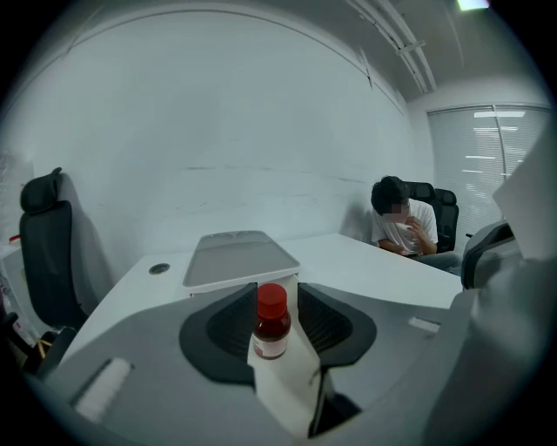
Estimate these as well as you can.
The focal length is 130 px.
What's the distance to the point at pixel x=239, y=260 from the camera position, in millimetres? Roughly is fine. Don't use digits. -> two hundred forty-three millimetres
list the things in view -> A small bottle, a grey tray, a white table, black chairs, a seated person, window blinds and parts of the gripper.
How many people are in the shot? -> Just one
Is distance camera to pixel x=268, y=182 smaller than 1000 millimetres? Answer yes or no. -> yes
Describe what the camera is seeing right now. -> A fisheye wrist view of a white table with a small red-capped bottle between the gripper's jaws, a grey tray behind it, and a person sitting off to the right.
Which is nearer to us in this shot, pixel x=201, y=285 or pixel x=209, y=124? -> pixel x=201, y=285
